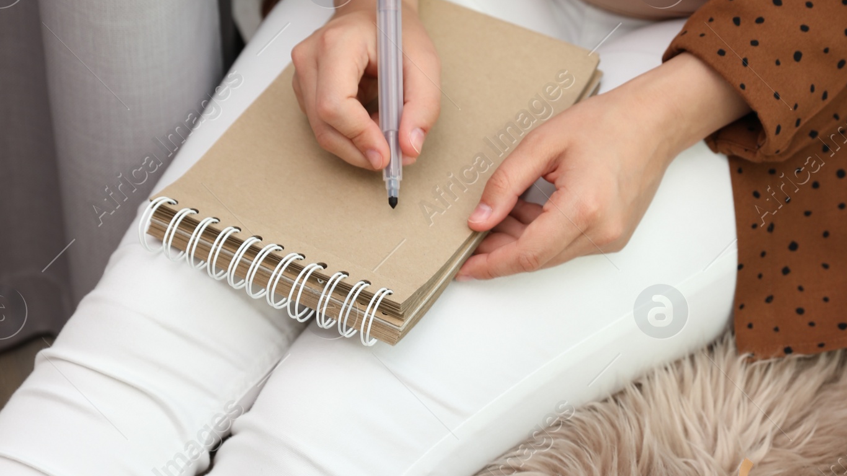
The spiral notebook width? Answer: About 4.9 inches, judging by the image.
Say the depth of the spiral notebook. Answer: The camera is 26.4 inches from the spiral notebook.
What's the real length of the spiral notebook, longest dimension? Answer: It's 7.9 inches long.
